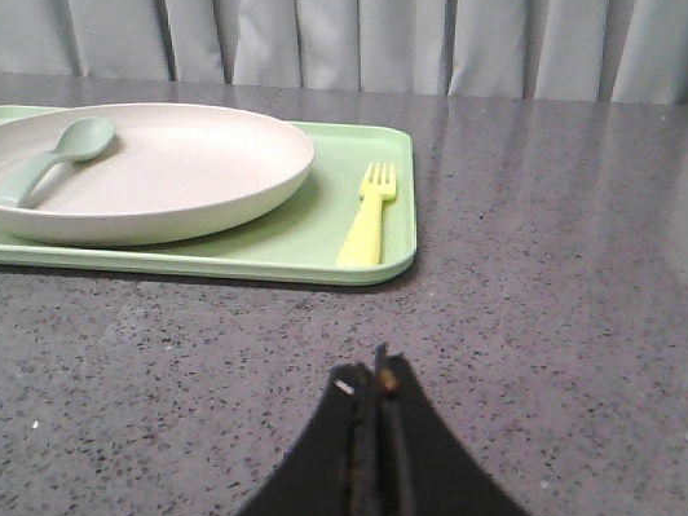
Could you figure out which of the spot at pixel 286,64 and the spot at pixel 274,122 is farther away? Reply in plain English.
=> The spot at pixel 286,64 lies farther out.
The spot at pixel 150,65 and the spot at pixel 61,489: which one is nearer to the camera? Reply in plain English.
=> the spot at pixel 61,489
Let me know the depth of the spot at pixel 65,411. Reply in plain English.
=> The camera is 23.9 cm from the spot at pixel 65,411.
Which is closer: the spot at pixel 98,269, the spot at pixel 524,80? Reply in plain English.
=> That would be the spot at pixel 98,269.
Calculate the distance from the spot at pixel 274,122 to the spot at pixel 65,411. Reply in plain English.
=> approx 30.2 cm
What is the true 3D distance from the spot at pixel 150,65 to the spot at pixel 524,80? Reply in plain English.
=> Around 42.9 cm, point to point.
